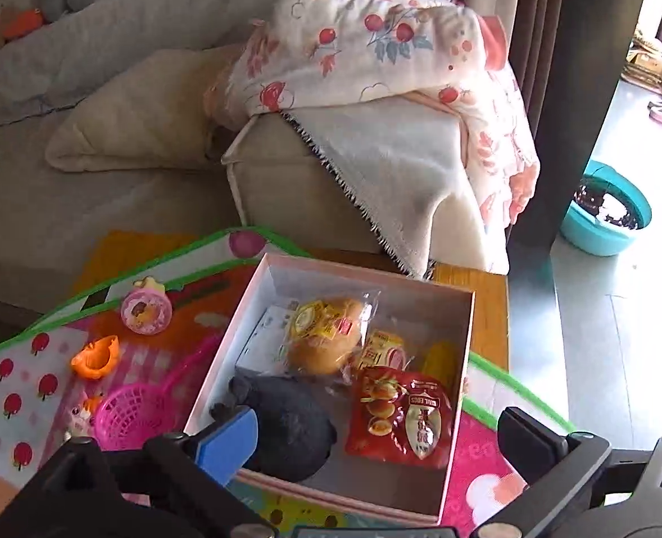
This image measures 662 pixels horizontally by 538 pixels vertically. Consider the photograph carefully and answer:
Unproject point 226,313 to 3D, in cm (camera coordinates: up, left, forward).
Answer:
(-4.3, 10.3, 39.8)

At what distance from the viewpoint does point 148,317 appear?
1.229 ft

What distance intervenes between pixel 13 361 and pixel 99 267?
15.4cm

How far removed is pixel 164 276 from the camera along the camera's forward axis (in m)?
0.425

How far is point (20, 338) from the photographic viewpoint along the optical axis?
0.372 m

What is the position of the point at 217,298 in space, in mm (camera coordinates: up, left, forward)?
(-29, 115, 408)

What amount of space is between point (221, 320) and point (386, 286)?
0.536ft

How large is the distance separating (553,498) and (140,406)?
35.2 cm

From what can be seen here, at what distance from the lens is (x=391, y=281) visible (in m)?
0.347

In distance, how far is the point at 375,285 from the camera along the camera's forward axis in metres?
0.353

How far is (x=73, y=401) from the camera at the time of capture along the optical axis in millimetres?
331

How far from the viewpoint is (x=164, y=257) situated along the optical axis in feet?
1.441

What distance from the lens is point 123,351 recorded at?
366 millimetres

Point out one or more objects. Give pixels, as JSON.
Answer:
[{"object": "black plush", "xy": [290, 428]}, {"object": "box", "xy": [457, 383]}, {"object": "bun", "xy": [324, 336]}, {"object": "red packet", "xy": [403, 421]}]

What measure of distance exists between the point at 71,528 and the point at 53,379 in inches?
15.40
